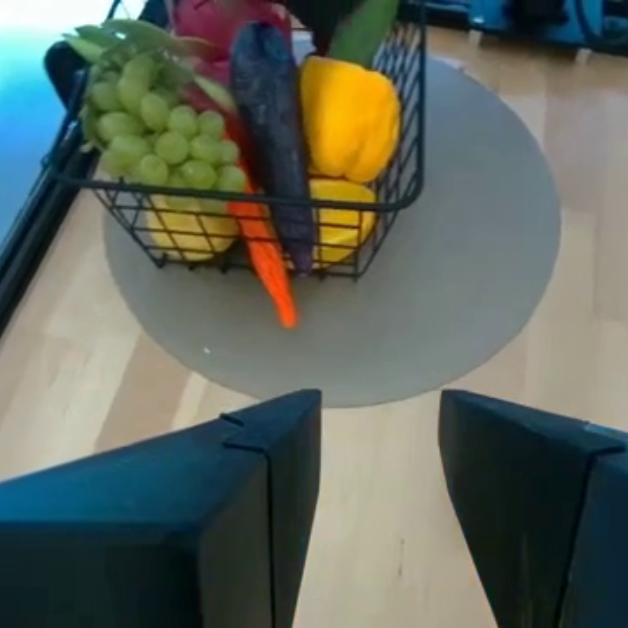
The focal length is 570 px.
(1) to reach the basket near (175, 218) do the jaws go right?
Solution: No
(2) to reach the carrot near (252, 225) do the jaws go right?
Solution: No
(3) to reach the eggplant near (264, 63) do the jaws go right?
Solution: No
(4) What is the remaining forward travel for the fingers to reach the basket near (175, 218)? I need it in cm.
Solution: About 28 centimetres
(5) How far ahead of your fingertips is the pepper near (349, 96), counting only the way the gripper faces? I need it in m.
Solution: About 0.30 metres
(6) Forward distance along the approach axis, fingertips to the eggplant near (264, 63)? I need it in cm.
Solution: About 30 centimetres
